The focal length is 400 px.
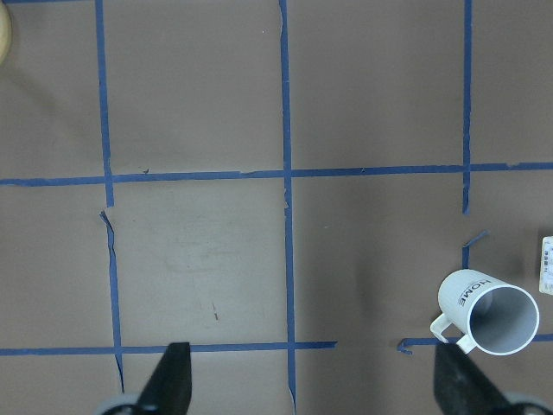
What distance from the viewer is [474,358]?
556 millimetres

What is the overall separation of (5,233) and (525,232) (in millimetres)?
705

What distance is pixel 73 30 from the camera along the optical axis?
52.2cm

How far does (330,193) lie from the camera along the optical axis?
538mm

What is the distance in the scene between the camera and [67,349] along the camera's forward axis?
0.553 meters

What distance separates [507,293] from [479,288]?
0.195 ft

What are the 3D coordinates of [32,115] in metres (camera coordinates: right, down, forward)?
(-0.327, -0.124, 0.530)

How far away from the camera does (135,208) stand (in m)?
0.539

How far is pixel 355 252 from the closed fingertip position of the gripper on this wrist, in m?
0.394

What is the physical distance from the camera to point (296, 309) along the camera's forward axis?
549mm

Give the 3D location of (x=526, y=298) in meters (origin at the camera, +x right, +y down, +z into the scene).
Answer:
(0.284, 0.103, 0.458)

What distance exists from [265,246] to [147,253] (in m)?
0.161

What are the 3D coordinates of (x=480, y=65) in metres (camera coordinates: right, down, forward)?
(0.266, -0.189, 0.526)

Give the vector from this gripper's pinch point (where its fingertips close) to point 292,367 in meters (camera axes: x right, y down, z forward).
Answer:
(0.007, 0.161, 0.395)

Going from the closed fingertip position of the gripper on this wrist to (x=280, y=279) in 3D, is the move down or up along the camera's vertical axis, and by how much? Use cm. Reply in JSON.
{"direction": "down", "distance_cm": 3.9}

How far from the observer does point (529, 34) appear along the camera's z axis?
52.3cm

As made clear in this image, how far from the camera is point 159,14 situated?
1.709 ft

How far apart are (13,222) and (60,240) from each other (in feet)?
0.221

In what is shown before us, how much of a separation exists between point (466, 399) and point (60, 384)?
0.595 meters

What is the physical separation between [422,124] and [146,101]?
1.204 feet

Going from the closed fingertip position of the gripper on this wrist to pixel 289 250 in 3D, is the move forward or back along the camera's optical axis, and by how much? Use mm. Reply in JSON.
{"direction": "forward", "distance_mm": 383}

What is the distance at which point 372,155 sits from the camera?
1.753 feet
